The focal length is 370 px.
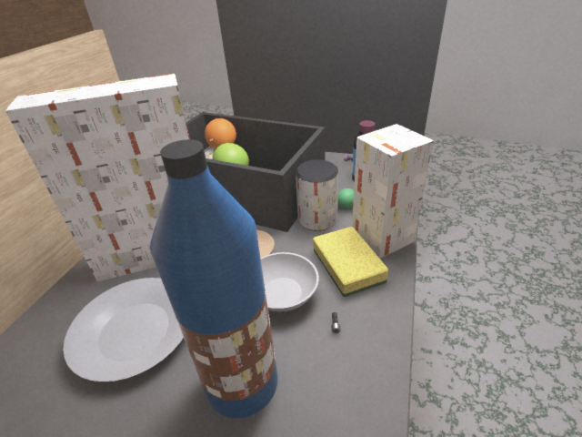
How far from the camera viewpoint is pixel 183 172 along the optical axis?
0.840 ft

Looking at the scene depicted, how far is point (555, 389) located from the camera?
3.932 feet

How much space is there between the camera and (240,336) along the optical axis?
0.332 m

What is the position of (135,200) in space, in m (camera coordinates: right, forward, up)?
(-0.227, 0.539, 0.026)

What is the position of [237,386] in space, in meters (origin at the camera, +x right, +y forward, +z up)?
(-0.054, 0.374, -0.171)

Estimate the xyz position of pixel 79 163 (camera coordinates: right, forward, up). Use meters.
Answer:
(-0.278, 0.484, 0.072)

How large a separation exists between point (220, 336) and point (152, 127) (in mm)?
304

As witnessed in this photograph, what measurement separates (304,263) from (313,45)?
0.672 meters

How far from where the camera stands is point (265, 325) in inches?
14.19

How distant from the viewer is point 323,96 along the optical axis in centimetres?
105.3

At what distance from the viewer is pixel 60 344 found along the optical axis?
50.6 centimetres

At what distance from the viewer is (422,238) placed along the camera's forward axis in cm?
181.8

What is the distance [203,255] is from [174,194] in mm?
49

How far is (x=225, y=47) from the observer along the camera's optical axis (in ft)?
3.453

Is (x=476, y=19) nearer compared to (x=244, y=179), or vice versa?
(x=244, y=179)

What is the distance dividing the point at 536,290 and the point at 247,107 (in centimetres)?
137.0

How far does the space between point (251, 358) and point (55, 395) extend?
275 millimetres

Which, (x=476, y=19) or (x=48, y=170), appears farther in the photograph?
(x=476, y=19)

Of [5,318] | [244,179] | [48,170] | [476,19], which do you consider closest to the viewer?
[48,170]

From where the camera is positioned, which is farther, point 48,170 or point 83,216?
point 83,216

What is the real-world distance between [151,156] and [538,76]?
8.552 feet

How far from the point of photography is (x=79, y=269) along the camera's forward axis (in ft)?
2.046

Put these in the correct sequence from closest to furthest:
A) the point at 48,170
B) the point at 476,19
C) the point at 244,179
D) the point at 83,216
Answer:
the point at 48,170
the point at 83,216
the point at 244,179
the point at 476,19
